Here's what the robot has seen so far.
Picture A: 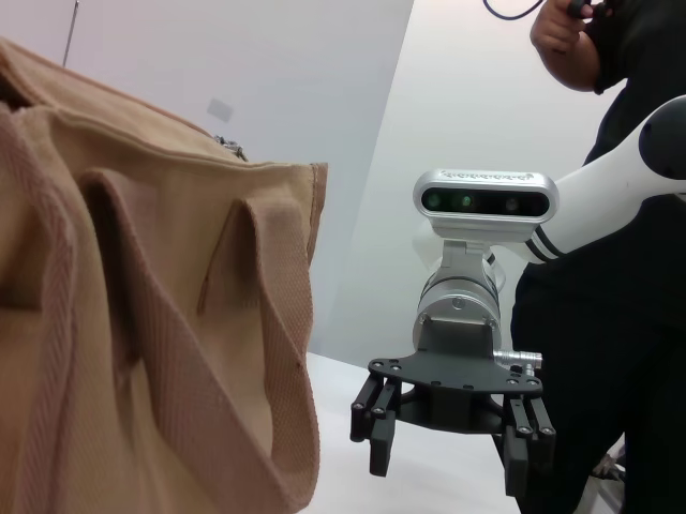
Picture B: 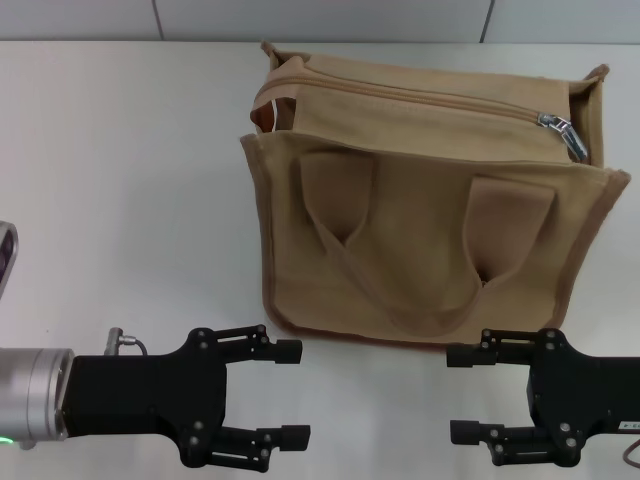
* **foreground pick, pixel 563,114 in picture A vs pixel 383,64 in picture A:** pixel 383,64 in picture A
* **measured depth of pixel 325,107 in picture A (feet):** 2.8
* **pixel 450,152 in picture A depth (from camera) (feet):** 6.2
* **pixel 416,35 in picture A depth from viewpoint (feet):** 6.0
